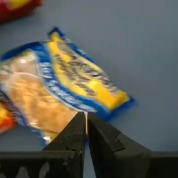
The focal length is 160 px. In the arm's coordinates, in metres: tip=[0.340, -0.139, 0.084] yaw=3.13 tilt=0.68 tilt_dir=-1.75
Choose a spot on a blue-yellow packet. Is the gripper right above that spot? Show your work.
Blue-yellow packet: pixel (60, 84)
Spot straight below the gripper: (70, 129)
Offset right in the image ≈ -0.017 m
Offset up in the image ≈ 0.044 m
Image right, in the arm's axes = (cos(yaw), sin(yaw)) = (cos(3.13), sin(3.13)) = (-1.000, 0.012)
Image up, in the arm's axes = (-sin(yaw), cos(yaw)) = (-0.012, -1.000)
Move = offset right × image right + offset up × image up = -0.017 × (-1.000, 0.012) + 0.044 × (-0.012, -1.000) = (0.016, -0.044) m
Target = tip + move = (0.340, -0.139) + (0.016, -0.044) = (0.356, -0.183) m
Length of the move = √(0.016² + (-0.044)²) = 0.047 m
Lined up (within 0.02 m)? 0.047 ≥ 0.02, so no
